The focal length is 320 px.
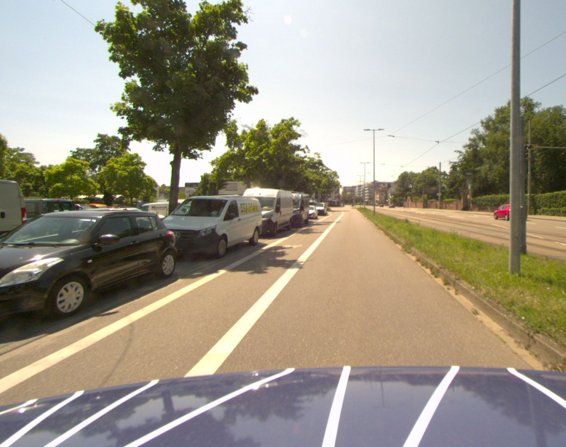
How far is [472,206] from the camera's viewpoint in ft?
157

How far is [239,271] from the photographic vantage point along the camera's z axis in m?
8.81

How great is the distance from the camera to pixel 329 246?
12.7m

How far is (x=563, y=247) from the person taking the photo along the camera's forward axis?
10262 millimetres

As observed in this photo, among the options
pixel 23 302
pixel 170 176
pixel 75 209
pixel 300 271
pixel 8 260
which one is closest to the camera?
pixel 23 302

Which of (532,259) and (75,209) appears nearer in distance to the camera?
(532,259)

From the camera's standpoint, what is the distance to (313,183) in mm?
49180

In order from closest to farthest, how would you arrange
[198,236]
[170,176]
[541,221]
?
1. [198,236]
2. [170,176]
3. [541,221]

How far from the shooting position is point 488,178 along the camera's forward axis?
43.6 metres

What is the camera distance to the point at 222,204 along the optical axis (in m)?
11.0

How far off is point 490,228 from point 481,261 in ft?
47.3

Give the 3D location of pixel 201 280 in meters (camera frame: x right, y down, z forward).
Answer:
(-1.79, 1.31, 8.11)

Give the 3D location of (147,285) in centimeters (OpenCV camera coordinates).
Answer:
(-281, 131, 780)

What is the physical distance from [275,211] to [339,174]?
60628mm

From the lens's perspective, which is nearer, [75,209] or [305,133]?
[75,209]

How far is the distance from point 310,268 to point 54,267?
5142mm

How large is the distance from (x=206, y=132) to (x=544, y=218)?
95.2 feet

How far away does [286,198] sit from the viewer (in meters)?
18.9

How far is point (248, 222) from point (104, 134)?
56.6 m

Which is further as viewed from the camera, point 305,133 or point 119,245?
point 305,133

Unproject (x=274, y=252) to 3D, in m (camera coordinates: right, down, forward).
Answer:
(-0.17, 1.02, 11.94)

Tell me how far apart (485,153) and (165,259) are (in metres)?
50.3

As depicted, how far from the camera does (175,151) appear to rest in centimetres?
1539
